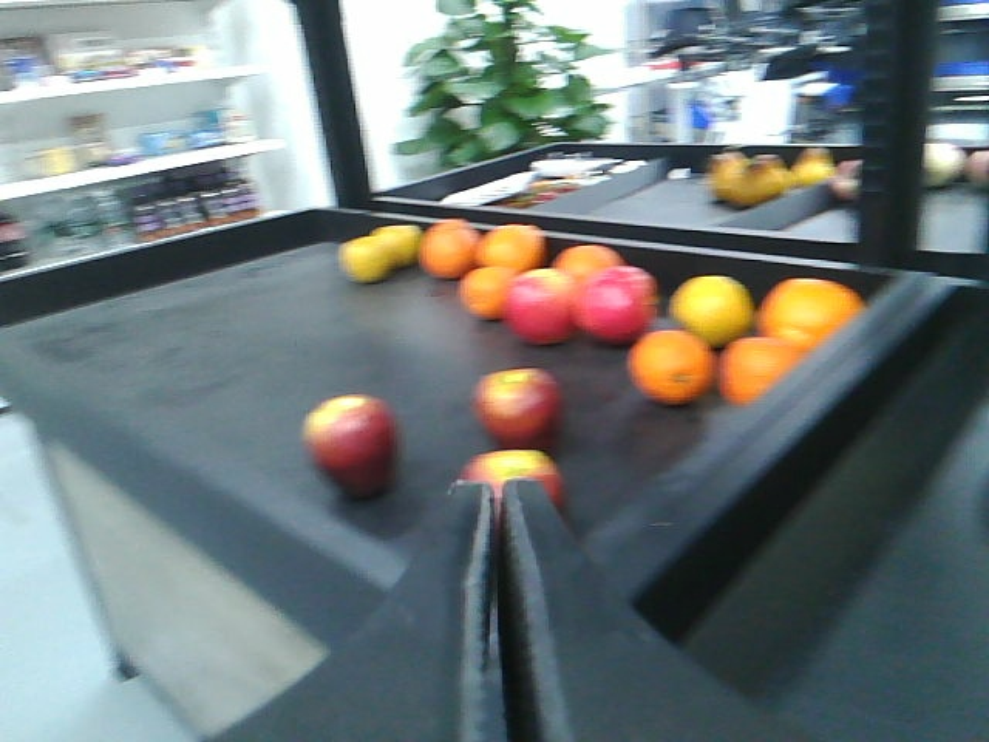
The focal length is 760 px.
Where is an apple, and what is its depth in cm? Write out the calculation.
Location: (348, 432)
Edges: (350, 394), (350, 495)
Size in pixels = 495 − 394 = 101 px
Actual size ≈ 8.5 cm
Distance = focal length × actual size ÷ size in pixels = 760 × 8.5 ÷ 101 = 64.0 cm
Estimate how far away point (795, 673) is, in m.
0.44
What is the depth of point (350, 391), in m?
0.88
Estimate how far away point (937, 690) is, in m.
0.42
